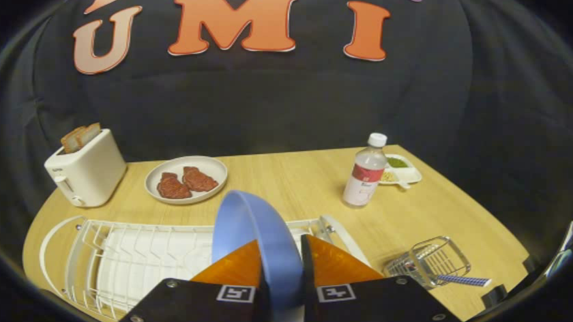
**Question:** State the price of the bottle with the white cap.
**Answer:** Can't tell from the photo.

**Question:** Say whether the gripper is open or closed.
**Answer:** The gripper is closed around a blue object.

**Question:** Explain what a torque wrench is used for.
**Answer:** A torque wrench is used to tighten a bolt or nut to a specific torque.

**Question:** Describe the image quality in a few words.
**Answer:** Wide-angle, evenly lit, slightly soft.

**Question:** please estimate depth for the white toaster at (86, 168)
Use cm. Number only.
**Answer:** 32.9

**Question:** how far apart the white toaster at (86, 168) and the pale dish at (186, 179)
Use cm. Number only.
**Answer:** 24.3

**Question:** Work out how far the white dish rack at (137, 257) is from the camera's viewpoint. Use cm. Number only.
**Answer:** 27.2

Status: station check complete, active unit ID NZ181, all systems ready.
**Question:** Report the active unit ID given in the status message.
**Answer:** The active unit ID is NZ181.

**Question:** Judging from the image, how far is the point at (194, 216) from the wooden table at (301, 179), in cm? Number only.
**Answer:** 25.6

